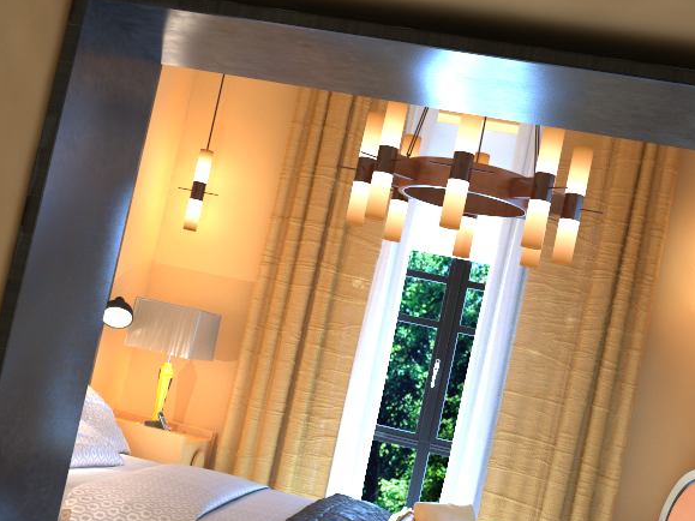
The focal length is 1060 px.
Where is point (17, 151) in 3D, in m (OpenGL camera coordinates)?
(-0.82, 0.27, -2.61)

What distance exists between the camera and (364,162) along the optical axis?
496cm

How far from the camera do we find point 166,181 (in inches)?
279

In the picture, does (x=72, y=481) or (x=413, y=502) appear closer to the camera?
(x=72, y=481)

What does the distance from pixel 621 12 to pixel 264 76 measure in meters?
1.19

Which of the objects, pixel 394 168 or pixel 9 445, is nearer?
pixel 9 445

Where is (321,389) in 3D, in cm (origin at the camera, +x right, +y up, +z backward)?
(-17, -81, -666)

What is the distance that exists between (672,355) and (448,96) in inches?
159

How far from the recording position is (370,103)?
6.81m

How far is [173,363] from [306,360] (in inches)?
37.9

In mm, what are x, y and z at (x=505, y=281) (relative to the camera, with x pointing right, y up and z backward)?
(968, -130, -6561)

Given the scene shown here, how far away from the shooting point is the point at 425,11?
8.57ft

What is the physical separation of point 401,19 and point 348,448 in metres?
4.26

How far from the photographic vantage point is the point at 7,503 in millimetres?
2828

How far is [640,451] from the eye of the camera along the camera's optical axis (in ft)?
21.2

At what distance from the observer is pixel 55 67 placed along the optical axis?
8.94 ft

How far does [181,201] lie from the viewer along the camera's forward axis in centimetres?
711

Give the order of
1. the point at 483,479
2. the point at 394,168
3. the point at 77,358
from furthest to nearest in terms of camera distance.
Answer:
the point at 483,479 > the point at 394,168 > the point at 77,358

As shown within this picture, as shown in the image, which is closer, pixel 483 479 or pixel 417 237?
pixel 483 479

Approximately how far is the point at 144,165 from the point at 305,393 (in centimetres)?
175

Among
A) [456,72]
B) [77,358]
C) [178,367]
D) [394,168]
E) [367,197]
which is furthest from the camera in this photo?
[178,367]

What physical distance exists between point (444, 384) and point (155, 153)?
2.40 meters

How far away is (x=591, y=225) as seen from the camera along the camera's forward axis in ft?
21.4
